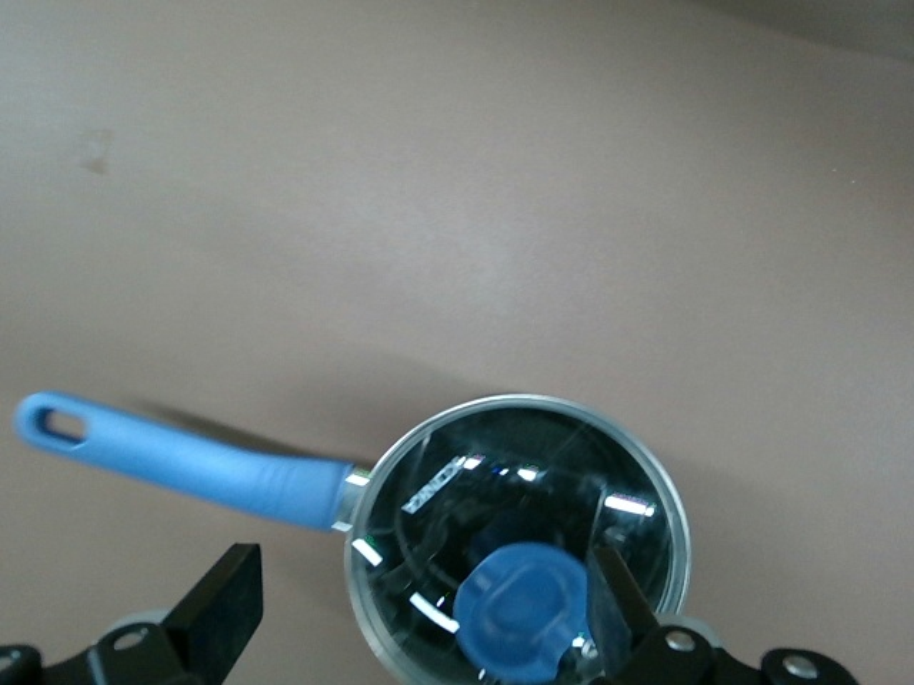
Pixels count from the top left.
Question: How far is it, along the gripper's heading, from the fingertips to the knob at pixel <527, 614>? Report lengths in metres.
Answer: 0.064 m.

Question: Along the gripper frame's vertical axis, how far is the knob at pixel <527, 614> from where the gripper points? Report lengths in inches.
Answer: Down by 2.2 in.

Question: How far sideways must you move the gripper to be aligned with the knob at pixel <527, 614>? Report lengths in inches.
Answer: Right by 1.5 in.

